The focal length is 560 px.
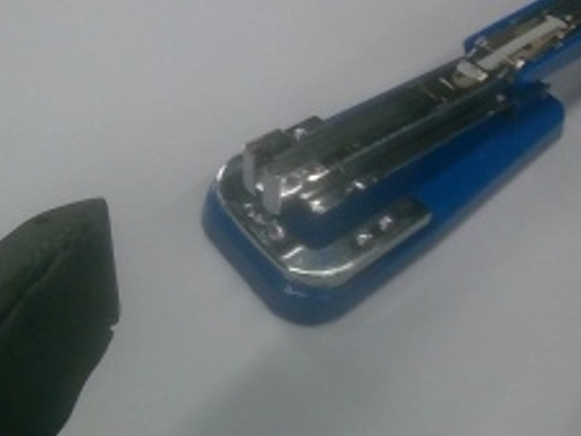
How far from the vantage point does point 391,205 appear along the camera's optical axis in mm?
163

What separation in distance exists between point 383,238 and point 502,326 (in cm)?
4.1

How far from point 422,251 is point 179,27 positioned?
147mm

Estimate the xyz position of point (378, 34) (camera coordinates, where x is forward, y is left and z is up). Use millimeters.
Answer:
(244, -39, 81)

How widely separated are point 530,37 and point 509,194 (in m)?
0.057

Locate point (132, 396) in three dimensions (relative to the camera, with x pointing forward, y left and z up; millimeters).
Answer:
(142, 39, -44)

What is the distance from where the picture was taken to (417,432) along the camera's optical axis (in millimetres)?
138

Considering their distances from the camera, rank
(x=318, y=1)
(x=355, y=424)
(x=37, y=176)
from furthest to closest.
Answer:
(x=318, y=1) → (x=37, y=176) → (x=355, y=424)

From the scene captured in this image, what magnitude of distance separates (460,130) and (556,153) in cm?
5.1

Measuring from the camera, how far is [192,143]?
197 millimetres

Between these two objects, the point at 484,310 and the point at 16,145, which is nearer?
the point at 484,310

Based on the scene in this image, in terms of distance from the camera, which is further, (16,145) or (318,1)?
(318,1)

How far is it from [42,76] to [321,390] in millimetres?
161

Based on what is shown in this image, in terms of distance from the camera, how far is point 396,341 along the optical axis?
153 millimetres

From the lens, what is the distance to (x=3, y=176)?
7.28 inches

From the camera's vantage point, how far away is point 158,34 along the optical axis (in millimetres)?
237

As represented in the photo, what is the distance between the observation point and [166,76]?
0.723 ft

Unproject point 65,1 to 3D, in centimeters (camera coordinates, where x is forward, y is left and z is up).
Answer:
(25.0, 10.1, 9.8)

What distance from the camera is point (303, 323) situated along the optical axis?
0.154 meters

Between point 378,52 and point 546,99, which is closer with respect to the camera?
point 546,99

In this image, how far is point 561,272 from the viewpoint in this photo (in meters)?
0.168

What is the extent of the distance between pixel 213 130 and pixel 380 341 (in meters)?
0.097

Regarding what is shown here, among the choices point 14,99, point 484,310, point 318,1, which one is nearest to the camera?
point 484,310
